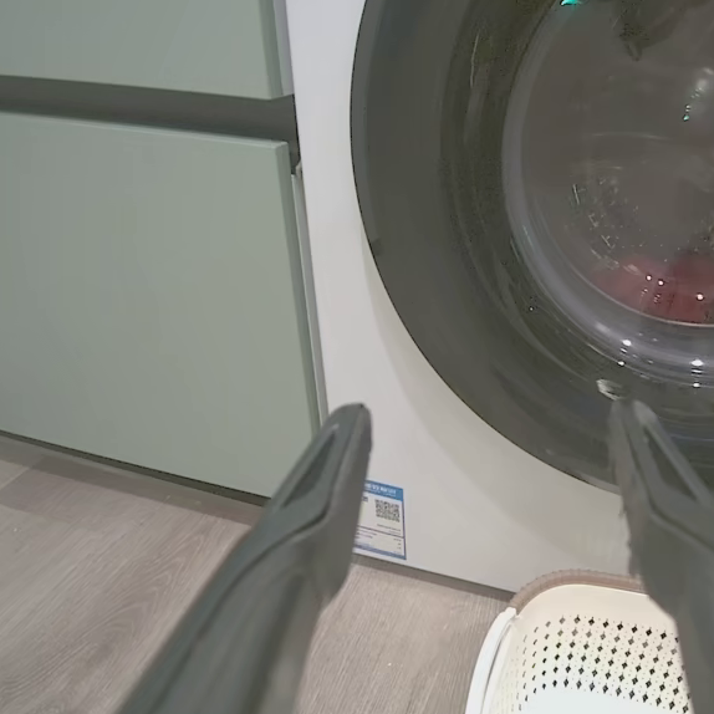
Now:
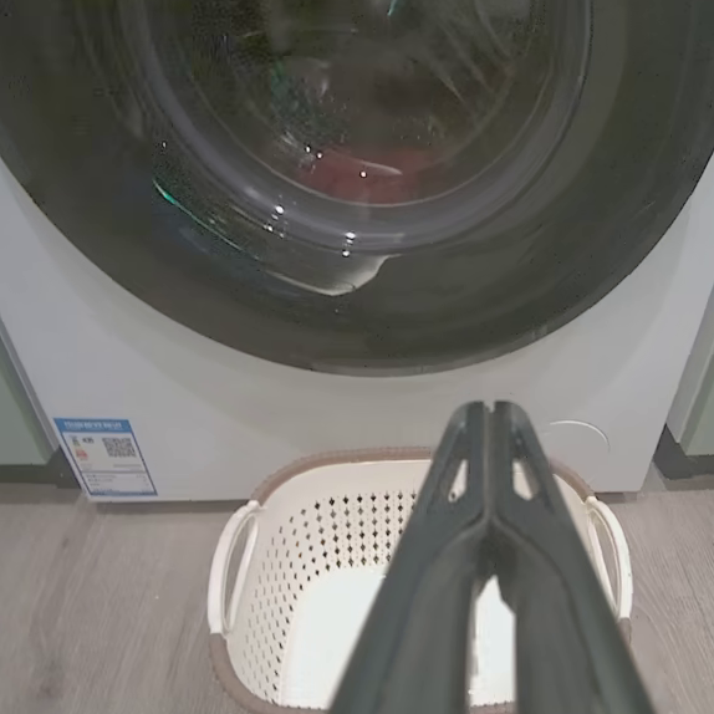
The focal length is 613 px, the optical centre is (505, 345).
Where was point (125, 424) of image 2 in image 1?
[398, 492]
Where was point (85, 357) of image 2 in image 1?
[382, 427]
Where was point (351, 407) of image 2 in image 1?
[613, 524]
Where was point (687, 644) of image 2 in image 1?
out of view
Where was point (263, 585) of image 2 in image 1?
[502, 696]
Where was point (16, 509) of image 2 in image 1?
hidden
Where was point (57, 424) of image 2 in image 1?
hidden
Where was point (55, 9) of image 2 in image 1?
[448, 130]
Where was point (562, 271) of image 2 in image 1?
out of view
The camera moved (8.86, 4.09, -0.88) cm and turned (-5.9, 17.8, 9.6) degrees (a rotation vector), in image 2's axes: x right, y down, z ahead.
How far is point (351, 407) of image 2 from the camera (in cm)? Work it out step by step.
Match in image 1: (613, 524)
Lens distortion: small
With the camera's turn undone = (613, 524) rotated by (5.9, -17.8, -9.6) degrees = (444, 451)
Shift in x = 444 - 351 = 93 px
Pixels from centre = 444 - 505 = -61 px
Depth = (focal length · move right - pixels from centre · move ahead) / shift = (613 · 8.86 - (-61) · (-0.88)) / 93 = (5431.18 - 53.68) / 93 = 5377.5 / 93 = 57.8 cm
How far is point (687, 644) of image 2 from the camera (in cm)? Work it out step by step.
Match in image 1: out of view, so can't triangulate
Estimated depth ≈ 58.4 cm
